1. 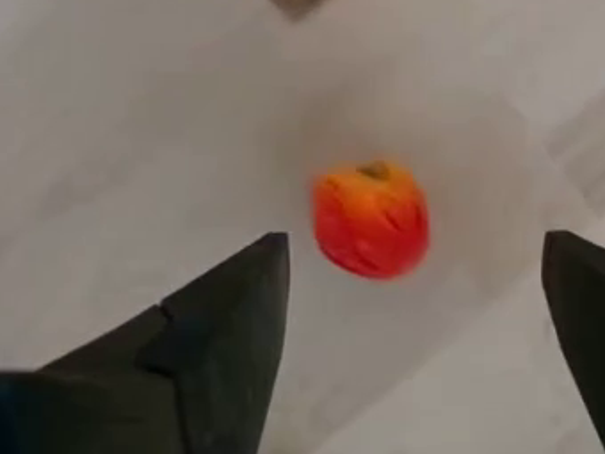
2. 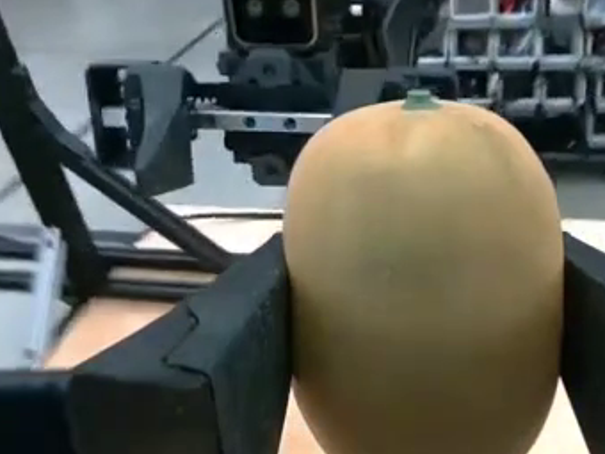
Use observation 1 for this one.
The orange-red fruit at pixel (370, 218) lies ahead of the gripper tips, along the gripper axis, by 2.4 centimeters.
